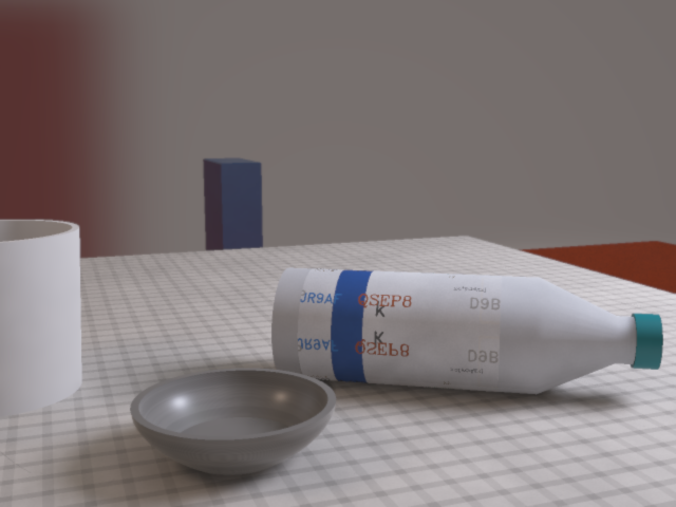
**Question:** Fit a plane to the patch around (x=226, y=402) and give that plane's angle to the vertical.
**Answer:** roughly 45 deg

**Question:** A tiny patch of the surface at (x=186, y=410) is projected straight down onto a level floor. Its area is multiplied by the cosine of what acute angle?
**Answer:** roughly 46 deg

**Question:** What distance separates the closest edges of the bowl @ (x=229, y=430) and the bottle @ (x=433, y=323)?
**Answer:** roughly 3.6 centimeters

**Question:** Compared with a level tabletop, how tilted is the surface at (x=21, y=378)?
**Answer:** roughly 88 deg

